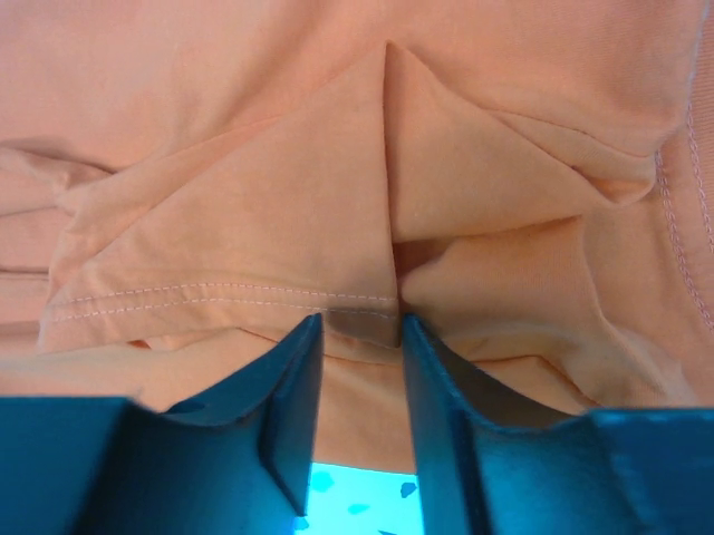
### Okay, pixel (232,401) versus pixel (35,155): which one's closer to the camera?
pixel (232,401)

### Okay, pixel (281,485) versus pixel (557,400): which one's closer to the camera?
pixel (281,485)

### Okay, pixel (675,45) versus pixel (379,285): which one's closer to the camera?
pixel (675,45)

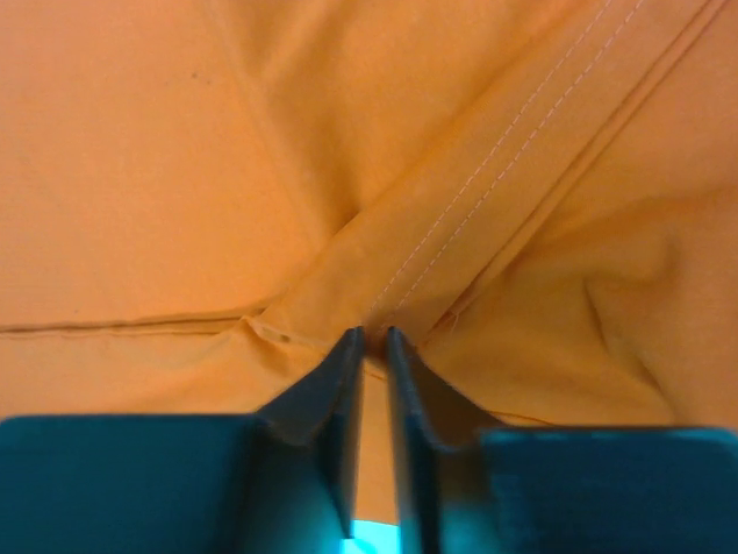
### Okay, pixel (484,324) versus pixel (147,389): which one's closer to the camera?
pixel (484,324)

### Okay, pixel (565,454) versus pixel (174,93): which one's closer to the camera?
pixel (565,454)

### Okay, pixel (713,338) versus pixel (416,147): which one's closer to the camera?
pixel (713,338)

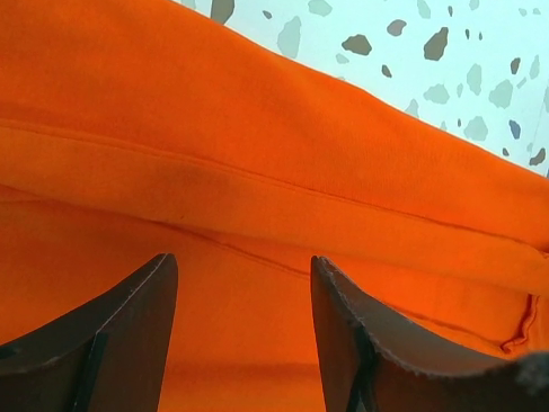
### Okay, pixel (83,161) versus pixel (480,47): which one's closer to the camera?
pixel (83,161)

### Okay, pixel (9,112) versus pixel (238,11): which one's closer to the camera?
pixel (9,112)

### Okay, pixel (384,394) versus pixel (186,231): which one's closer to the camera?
pixel (384,394)

